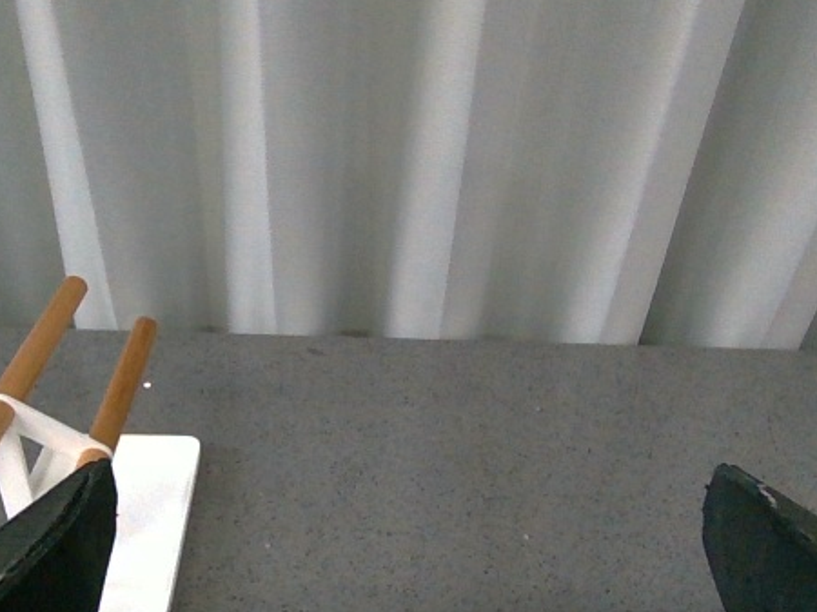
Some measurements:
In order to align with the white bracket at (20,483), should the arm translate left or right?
left

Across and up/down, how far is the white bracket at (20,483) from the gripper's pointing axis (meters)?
left by 0.167, then down by 0.175

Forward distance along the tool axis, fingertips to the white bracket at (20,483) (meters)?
0.200

